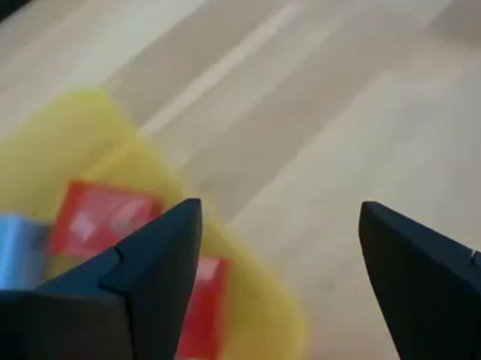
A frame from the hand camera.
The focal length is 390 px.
So is the yellow tray @ [49, 169] left of the fingers, or right of them?
Answer: Left.
Camera-to-yellow tray @ [49, 169] range?
Answer: 10.6 inches.
